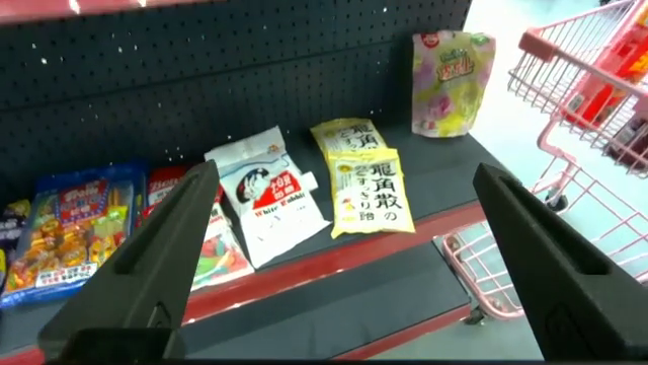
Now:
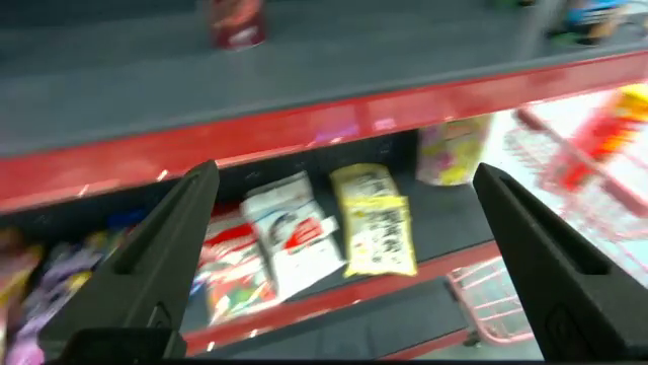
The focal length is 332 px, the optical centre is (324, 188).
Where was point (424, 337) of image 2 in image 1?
[423, 315]
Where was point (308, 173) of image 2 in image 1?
[282, 128]
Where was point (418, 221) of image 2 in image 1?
[412, 176]
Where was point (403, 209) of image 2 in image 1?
[396, 162]
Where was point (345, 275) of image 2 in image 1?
[332, 235]
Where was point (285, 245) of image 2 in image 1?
[256, 204]
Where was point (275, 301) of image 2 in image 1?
[245, 271]
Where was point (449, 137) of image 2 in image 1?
[444, 78]
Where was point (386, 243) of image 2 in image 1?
[378, 198]
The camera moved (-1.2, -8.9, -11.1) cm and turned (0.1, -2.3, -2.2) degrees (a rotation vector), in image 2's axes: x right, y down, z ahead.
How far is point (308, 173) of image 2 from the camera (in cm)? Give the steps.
Match in image 1: (282, 128)
Lens distortion: small
Corrected for the turn = (282, 128) rotated by (-0.1, 2.3, 2.2) degrees = (298, 128)
Shift in y = 128 − 173 = -45 px
Pixels from centre = 128 − 188 = -60 px
Depth = (focal length × move down − pixels from centre × move ahead) ÷ shift = (332 × (-8.9) − (-60) × (-11.1)) ÷ (-45) = (-2954.8 − 666) ÷ (-45) = -3620.8 ÷ (-45) = 80.5 cm
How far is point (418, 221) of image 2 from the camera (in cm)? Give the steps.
Match in image 1: (412, 176)
Lens distortion: small
Corrected for the turn = (412, 176) rotated by (-0.1, 2.3, 2.2) degrees = (427, 180)
Shift in y = 180 − 221 = -41 px
Pixels from centre = 180 − 188 = -8 px
Depth = (focal length × move down − pixels from centre × move ahead) ÷ shift = (332 × (-8.9) − (-8) × (-11.1)) ÷ (-41) = (-2954.8 − 88.8) ÷ (-41) = -3043.6 ÷ (-41) = 74.2 cm
